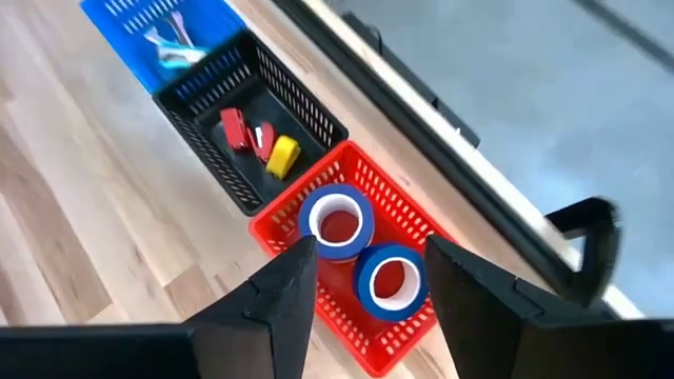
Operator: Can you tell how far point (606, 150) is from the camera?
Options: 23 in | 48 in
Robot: 48 in
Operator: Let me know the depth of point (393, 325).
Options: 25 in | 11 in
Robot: 11 in
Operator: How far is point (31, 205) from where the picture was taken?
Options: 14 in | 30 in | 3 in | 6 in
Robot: 14 in
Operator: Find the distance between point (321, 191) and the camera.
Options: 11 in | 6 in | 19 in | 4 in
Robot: 11 in
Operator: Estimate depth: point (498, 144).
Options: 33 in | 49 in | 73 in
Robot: 49 in
